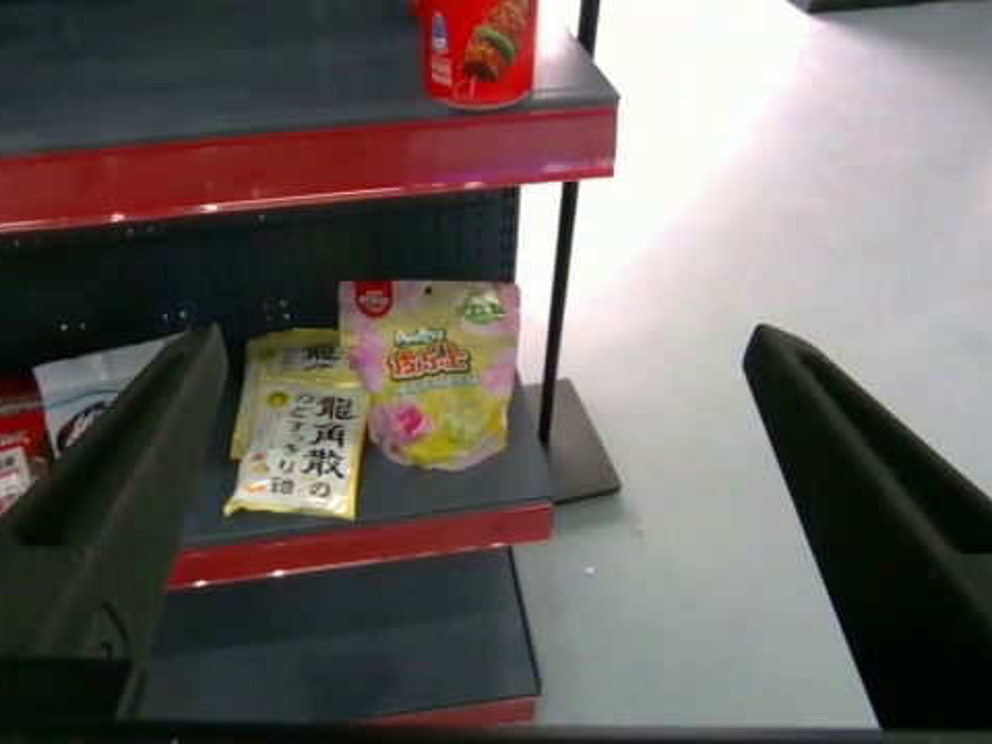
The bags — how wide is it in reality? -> 15.1 centimeters
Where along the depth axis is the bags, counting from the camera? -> 65.7 centimeters
